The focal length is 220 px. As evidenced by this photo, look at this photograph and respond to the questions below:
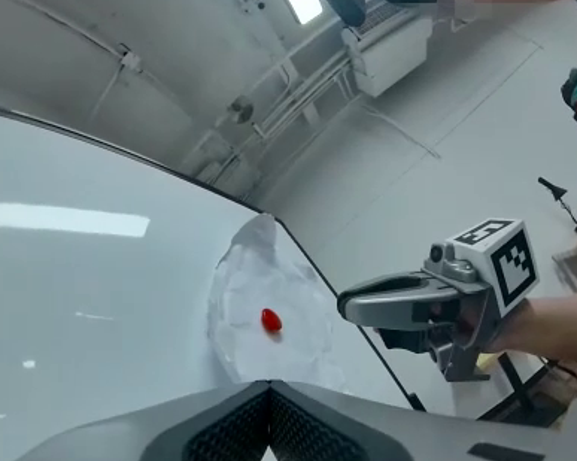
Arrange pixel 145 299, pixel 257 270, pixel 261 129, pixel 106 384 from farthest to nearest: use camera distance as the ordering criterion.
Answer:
pixel 261 129
pixel 257 270
pixel 145 299
pixel 106 384

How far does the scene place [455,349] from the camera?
0.171 m

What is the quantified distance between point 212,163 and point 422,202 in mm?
1872

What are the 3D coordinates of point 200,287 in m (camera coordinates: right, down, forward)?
(-0.085, 0.054, 0.202)

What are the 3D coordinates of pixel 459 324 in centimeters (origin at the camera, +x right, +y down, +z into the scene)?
(15.7, 7.9, 16.8)

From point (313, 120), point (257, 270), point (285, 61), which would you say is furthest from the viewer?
point (313, 120)

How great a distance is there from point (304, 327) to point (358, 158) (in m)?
2.207

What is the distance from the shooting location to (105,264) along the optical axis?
0.446ft

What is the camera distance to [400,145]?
2.075 meters

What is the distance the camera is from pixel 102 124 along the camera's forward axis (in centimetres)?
116.9

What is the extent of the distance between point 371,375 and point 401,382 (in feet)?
5.554

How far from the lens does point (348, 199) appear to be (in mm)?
2154

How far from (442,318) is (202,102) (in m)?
1.969

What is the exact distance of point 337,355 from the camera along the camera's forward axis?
0.987 feet

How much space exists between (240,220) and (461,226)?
6.514ft

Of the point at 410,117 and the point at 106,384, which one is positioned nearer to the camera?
the point at 106,384

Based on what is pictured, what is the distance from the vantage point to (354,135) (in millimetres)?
2291

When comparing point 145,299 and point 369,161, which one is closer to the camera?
point 145,299

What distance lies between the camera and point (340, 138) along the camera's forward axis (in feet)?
7.697

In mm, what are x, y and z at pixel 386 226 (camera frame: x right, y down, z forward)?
(869, -54, 1942)

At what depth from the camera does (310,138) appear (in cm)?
241.4

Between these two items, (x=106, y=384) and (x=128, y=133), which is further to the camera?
(x=128, y=133)

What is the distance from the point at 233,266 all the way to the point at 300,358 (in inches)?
5.41
